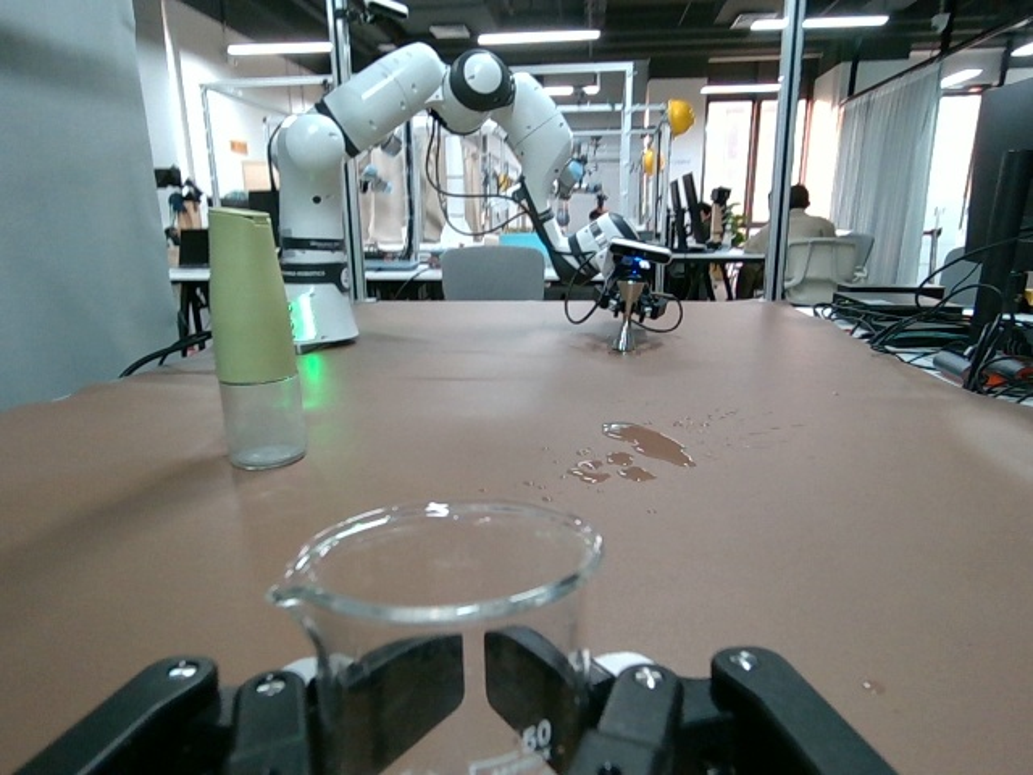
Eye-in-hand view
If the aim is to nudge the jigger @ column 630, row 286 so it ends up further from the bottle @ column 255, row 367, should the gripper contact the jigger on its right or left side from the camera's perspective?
left
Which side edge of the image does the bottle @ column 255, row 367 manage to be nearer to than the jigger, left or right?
left
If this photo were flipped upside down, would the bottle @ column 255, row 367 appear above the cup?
no
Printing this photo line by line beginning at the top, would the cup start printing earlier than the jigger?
no
